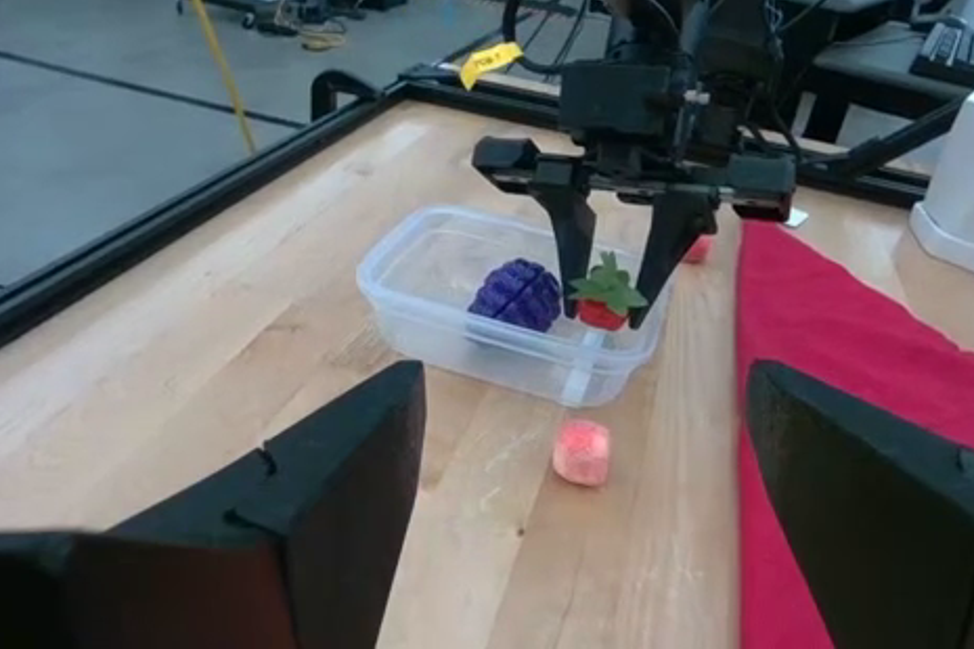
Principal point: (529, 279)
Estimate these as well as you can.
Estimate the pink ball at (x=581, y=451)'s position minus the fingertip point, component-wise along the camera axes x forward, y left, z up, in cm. [21.5, -1.5, -6.3]
